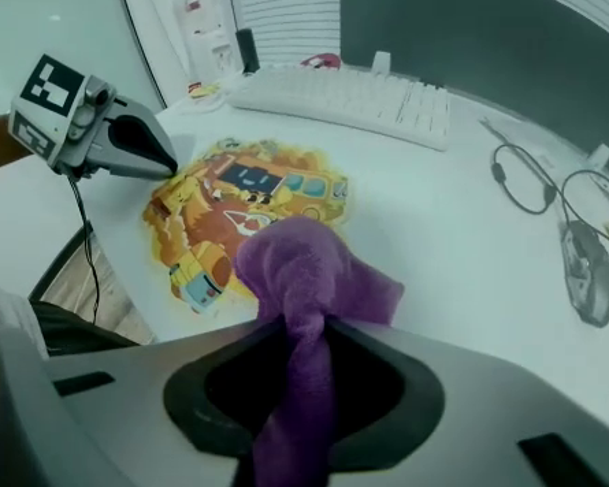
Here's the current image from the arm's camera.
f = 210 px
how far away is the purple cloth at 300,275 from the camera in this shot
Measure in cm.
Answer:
11.5 centimetres
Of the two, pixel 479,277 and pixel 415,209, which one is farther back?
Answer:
Pixel 415,209
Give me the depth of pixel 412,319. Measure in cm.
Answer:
12.9 centimetres
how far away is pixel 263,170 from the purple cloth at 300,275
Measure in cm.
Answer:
14.8 centimetres
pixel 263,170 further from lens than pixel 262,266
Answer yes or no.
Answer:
Yes
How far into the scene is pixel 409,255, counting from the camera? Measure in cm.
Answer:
15.2 centimetres
